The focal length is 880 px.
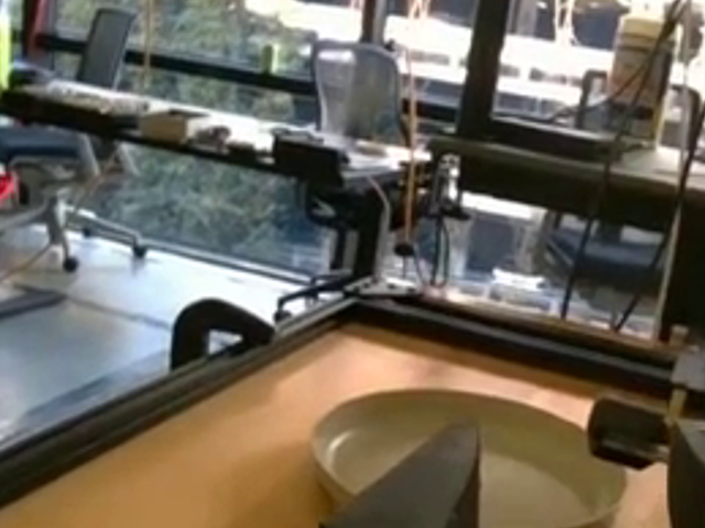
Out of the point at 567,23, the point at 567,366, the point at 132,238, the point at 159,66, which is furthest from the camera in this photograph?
the point at 132,238

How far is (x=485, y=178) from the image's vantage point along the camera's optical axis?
4.338 feet

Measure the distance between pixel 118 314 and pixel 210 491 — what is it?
10.422 ft

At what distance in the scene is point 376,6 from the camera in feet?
10.550

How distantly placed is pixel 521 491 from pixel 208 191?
3.529 m

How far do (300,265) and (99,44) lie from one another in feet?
3.767

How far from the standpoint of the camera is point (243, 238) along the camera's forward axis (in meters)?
3.927

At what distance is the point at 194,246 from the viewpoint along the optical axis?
4050mm

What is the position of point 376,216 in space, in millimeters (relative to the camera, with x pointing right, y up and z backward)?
(74, 126, -2398)

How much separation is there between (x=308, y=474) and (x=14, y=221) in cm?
391.7

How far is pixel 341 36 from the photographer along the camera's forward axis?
3.300m

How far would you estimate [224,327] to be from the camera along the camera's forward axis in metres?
0.716

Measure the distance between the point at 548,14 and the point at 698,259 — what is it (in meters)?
1.550

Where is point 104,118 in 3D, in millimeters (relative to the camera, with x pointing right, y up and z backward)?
(-632, 377, -2468)

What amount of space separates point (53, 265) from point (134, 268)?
328mm

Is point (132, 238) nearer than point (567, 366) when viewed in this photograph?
No

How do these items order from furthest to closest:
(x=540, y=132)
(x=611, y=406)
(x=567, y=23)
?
(x=567, y=23) > (x=540, y=132) > (x=611, y=406)

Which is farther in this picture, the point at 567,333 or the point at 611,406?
the point at 567,333

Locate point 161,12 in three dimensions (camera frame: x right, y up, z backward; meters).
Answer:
(-0.709, 0.962, -3.605)

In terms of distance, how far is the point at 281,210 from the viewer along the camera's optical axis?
381.2cm

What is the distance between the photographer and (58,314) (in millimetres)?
3499

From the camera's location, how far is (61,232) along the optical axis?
4.132m
